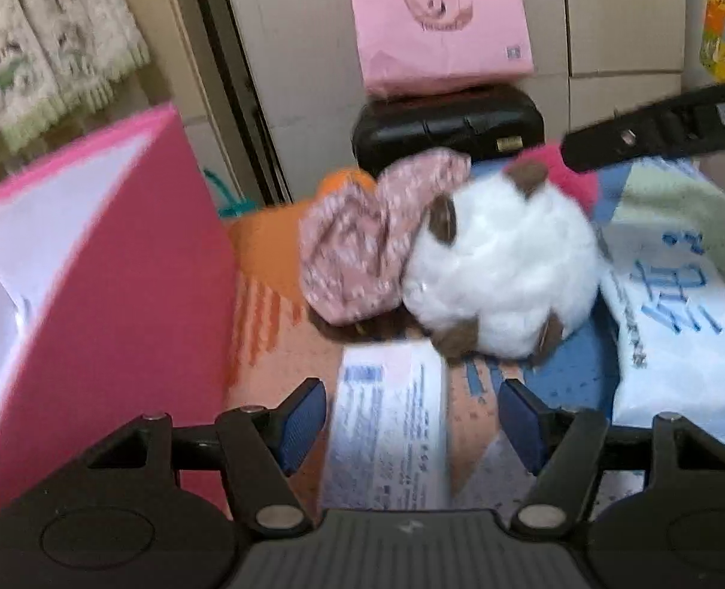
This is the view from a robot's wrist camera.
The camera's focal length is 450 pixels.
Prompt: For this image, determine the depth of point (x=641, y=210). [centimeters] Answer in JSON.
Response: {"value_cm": 23.5}

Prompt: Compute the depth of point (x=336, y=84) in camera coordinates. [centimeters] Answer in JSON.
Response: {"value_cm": 86.1}

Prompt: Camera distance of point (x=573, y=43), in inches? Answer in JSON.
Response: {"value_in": 30.8}

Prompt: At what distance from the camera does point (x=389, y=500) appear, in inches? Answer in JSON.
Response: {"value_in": 5.0}

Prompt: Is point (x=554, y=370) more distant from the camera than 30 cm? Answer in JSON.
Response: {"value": false}

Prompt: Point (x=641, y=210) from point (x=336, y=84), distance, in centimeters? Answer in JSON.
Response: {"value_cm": 77.1}

